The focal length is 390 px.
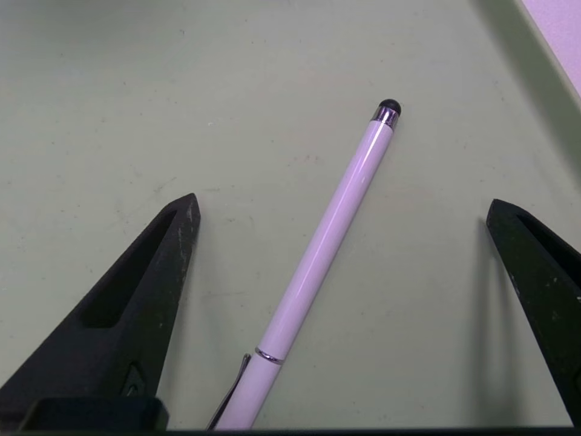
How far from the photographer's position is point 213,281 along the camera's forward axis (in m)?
0.128

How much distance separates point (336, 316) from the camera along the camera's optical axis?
0.123 metres

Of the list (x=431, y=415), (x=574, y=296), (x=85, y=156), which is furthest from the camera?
(x=85, y=156)

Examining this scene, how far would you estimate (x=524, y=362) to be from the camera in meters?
0.118

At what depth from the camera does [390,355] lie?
0.395ft

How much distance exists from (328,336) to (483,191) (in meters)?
0.072

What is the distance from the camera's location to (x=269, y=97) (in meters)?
0.139

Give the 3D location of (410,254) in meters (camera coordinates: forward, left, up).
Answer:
(0.126, -0.040, -0.012)

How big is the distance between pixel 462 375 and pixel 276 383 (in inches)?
2.29

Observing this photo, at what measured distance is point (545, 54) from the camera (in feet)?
0.432

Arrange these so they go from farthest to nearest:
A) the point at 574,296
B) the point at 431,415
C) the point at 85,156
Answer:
the point at 85,156 → the point at 431,415 → the point at 574,296

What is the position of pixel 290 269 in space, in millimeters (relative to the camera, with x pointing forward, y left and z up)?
(127, 0, -17)

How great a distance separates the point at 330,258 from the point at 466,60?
8.9 centimetres

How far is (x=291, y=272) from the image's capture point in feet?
0.416

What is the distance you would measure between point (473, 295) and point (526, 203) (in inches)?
1.46

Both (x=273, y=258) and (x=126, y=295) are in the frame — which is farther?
(x=273, y=258)

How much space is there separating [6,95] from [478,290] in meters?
0.176

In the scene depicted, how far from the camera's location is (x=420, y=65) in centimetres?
13.9

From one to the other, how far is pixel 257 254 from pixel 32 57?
109mm

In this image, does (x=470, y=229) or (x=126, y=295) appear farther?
(x=470, y=229)

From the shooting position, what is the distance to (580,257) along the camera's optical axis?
85 millimetres

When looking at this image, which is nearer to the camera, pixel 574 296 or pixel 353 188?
pixel 574 296

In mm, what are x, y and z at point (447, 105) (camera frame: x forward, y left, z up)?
(135, -56, 40)
